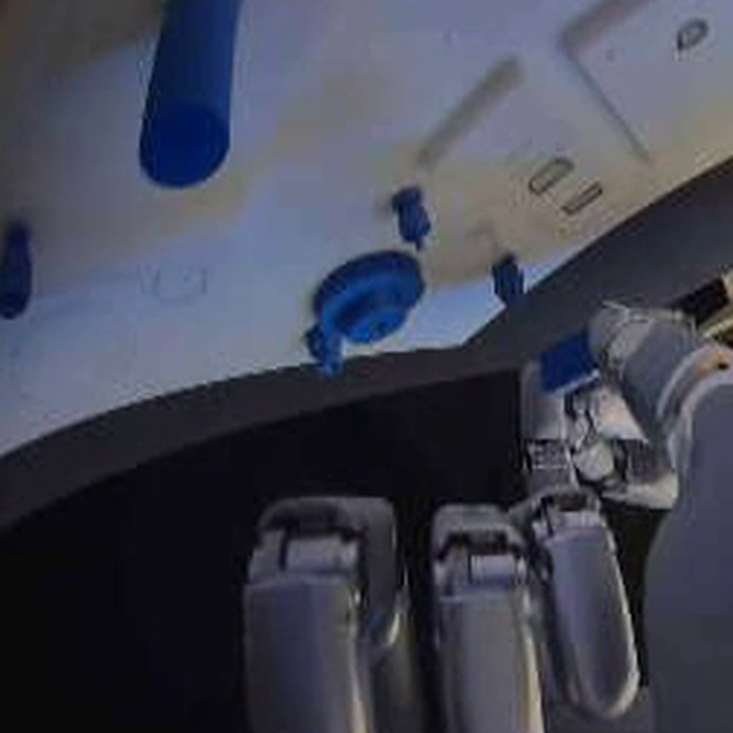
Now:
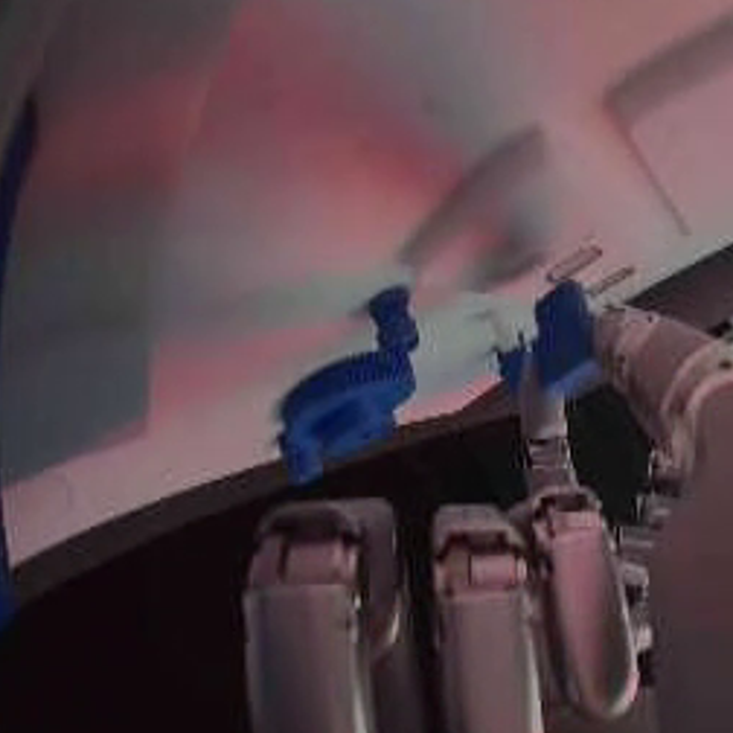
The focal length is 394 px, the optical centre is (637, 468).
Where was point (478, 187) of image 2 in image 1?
[477, 103]
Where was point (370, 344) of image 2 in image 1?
[390, 239]
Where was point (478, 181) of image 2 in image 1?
[477, 99]
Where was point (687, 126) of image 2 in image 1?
[622, 54]
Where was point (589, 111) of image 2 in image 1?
[551, 49]
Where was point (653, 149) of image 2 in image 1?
[599, 73]
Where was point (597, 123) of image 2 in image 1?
[559, 57]
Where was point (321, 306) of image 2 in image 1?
[358, 196]
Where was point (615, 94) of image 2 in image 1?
[568, 35]
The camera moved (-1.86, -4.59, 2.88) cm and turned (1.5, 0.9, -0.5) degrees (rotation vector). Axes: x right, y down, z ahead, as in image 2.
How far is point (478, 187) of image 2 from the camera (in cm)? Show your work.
In image 1: (477, 103)
Lens distortion: too large to triangulate
Depth by eye: about 8.2 cm
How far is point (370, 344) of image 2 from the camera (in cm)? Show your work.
In image 1: (390, 239)
Lens distortion: too large to triangulate
Depth by eye: about 12.7 cm
